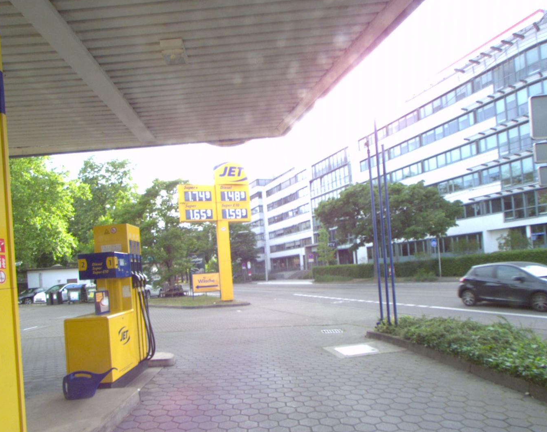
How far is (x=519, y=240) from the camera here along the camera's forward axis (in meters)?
32.4

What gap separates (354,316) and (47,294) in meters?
23.3

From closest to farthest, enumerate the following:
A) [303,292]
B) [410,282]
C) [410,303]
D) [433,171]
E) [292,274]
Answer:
[410,303]
[303,292]
[410,282]
[433,171]
[292,274]

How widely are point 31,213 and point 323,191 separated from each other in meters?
43.3

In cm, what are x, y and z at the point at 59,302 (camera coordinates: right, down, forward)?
(-1570, 631, 2587)

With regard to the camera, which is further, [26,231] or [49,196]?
[49,196]

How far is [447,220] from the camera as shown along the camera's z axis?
96.4ft

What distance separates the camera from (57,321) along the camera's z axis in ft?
52.9

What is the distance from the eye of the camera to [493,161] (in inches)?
1500

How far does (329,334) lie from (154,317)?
9.35 m

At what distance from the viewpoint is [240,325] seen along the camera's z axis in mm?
12335

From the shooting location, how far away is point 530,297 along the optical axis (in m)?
11.6

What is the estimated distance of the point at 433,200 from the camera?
31.8 meters

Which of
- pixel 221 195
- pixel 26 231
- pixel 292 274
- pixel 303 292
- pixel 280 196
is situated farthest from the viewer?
pixel 280 196

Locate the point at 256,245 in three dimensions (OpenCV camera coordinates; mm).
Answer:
(-3301, 5605, 69683)

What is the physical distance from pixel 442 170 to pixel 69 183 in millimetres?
39449

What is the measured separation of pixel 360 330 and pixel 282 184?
69.0 meters

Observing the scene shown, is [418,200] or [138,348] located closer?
[138,348]

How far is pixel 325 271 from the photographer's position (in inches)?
1947

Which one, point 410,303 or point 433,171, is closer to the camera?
point 410,303

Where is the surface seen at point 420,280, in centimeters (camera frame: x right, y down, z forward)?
(1185, 538, 3043)

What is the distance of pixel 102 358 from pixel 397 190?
31.3 meters

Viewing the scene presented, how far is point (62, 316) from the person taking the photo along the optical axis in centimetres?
1814
